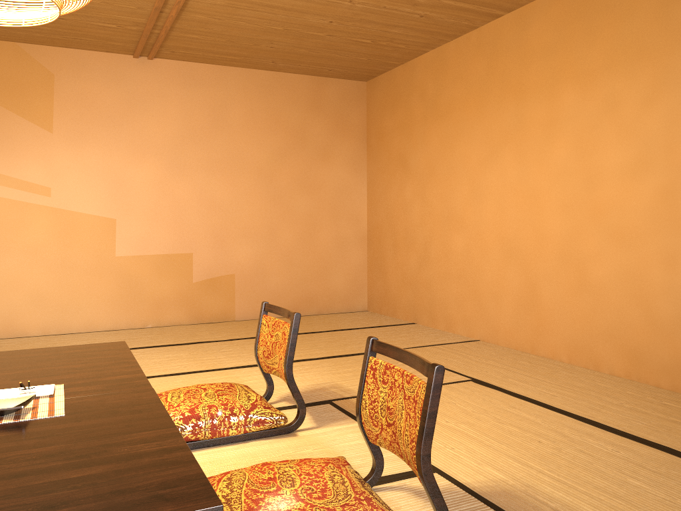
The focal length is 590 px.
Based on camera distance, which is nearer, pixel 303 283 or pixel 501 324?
pixel 501 324

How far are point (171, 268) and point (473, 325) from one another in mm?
2842

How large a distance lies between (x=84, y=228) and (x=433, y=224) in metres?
3.14

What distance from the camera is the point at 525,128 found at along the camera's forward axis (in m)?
4.25

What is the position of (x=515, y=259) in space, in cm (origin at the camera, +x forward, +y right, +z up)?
(440, 131, 6)

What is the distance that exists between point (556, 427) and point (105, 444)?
200 centimetres

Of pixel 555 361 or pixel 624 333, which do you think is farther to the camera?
pixel 555 361

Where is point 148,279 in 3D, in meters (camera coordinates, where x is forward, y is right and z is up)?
(5.53, -1.80, -0.11)

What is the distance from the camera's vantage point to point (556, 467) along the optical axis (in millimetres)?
2263

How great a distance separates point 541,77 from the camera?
13.5 feet

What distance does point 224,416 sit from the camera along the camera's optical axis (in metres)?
2.50

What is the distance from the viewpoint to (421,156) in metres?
5.47

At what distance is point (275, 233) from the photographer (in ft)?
19.8

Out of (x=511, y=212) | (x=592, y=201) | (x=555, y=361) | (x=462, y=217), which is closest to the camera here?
(x=592, y=201)

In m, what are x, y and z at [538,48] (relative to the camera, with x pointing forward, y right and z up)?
(4.12, 1.38, 1.52)

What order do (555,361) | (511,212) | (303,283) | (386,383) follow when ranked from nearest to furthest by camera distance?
(386,383), (555,361), (511,212), (303,283)

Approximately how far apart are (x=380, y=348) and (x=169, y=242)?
4.06 metres

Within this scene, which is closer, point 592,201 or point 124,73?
point 592,201

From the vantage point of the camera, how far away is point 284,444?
252 centimetres

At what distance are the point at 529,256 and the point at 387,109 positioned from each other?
248 centimetres

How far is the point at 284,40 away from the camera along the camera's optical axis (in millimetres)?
4957

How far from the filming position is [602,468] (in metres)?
2.25

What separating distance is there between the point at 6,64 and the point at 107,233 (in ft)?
5.24
